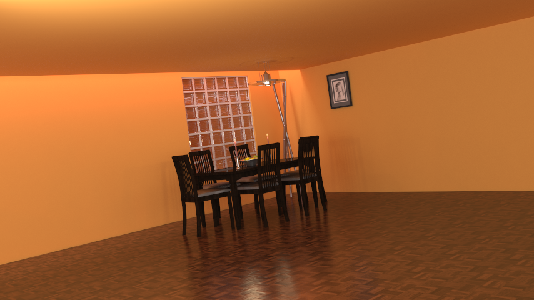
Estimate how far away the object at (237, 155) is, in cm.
581.5
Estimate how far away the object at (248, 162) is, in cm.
605.5
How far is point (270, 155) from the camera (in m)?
6.235
